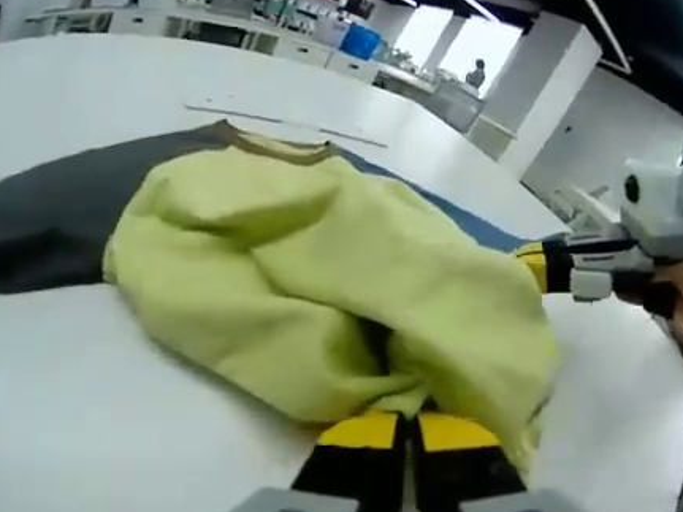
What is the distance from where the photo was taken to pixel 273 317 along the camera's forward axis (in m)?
0.128

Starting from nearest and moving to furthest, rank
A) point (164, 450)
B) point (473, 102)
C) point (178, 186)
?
point (164, 450) < point (178, 186) < point (473, 102)

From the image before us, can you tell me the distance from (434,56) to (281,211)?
6596 millimetres

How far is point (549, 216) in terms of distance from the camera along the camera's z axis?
1.962 ft

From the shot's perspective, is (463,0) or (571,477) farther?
(463,0)

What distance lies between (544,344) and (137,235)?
0.691 feet

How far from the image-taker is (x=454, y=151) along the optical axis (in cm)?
65.8

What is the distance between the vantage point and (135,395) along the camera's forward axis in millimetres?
104

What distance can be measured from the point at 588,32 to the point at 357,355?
4845 millimetres

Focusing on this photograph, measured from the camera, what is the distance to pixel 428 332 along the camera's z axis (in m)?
0.113

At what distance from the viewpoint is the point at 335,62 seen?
2131 mm

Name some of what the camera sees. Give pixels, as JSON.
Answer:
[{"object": "white table", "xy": [57, 408]}, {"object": "dark grey sleeve", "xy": [26, 225]}]

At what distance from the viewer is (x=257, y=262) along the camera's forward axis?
0.167 m

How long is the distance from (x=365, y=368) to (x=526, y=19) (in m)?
5.794

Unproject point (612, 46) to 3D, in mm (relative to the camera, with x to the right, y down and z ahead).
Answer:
(3307, -2873, 2622)

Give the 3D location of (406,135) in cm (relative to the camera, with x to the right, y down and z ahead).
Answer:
(11.3, -22.4, 58.4)

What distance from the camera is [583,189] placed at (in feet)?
12.294

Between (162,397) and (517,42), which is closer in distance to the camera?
(162,397)
